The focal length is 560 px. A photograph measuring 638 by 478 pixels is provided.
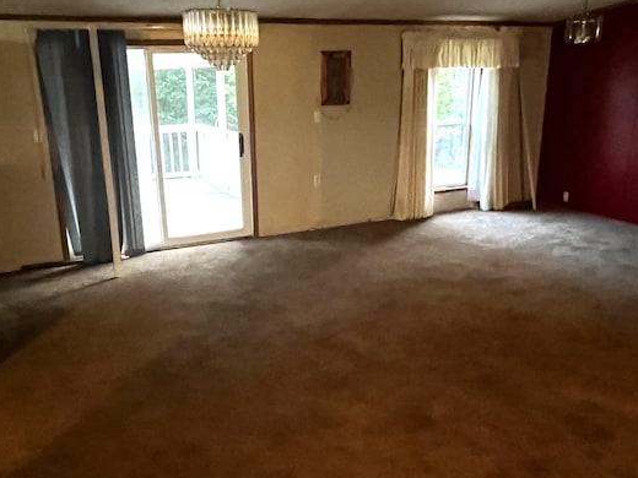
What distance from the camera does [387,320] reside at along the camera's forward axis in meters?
3.81

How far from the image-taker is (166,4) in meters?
4.38

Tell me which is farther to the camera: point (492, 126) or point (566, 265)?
point (492, 126)

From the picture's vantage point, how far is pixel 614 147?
6.12m

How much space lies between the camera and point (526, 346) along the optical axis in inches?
136

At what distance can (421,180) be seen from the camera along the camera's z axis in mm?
6309

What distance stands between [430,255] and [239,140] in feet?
6.90

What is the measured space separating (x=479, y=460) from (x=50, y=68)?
4.18 meters

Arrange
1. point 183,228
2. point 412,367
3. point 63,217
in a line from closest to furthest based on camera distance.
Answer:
1. point 412,367
2. point 63,217
3. point 183,228

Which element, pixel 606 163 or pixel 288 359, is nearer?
pixel 288 359

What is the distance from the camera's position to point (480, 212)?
21.8 feet

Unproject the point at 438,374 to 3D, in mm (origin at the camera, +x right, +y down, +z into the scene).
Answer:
(662, 751, 3151)

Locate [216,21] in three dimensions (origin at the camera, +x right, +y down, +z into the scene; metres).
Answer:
(-0.60, -1.26, 3.25)

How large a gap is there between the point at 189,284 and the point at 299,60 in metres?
2.48

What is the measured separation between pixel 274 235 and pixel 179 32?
212cm

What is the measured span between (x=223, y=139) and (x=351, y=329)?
3.20 metres

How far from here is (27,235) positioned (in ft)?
15.6

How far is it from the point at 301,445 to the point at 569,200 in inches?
212

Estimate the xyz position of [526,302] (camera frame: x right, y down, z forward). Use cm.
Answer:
(149, 45, 409)

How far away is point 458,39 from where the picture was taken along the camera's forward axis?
601 cm

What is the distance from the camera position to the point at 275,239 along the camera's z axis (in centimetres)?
564

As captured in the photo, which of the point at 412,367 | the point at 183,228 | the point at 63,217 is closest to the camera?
the point at 412,367

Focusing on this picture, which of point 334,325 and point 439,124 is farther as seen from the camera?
point 439,124
